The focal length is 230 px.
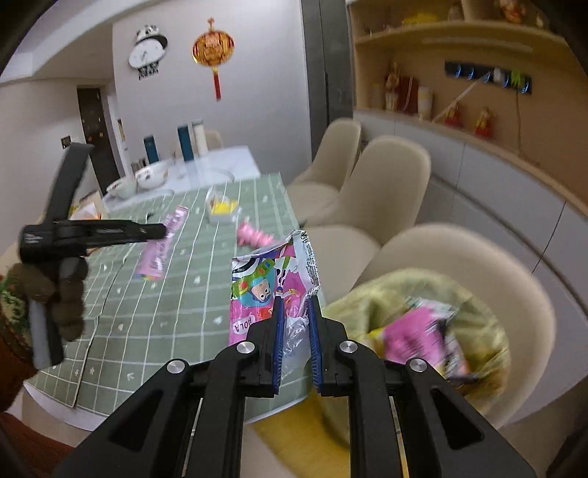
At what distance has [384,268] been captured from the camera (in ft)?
1.12

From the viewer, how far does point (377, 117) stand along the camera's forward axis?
0.99 meters

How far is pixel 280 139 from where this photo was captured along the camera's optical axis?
2.03 metres

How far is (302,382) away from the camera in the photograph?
0.27m

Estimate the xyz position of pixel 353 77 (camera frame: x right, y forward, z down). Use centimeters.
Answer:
(35.5, 105.9, -103.2)

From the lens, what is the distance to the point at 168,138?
1708 millimetres

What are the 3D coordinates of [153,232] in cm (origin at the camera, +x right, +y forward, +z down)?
(-16.3, 22.5, -1.7)

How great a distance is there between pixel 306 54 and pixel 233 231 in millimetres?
1996

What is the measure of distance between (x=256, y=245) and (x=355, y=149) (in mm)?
963

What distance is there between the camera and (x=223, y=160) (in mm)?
1036

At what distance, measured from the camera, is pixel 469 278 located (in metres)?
0.26

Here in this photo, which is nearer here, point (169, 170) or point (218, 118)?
point (169, 170)

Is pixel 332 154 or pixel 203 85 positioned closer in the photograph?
pixel 332 154

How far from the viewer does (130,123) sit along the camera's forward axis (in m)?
1.47

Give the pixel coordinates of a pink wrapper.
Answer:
[415,335]

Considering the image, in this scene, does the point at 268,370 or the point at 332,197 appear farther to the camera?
the point at 332,197

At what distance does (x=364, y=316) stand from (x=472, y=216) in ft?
2.28

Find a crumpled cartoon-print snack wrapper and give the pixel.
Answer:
(272,272)

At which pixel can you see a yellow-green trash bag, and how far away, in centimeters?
[404,294], 28.6 centimeters

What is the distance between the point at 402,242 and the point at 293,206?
0.99 metres
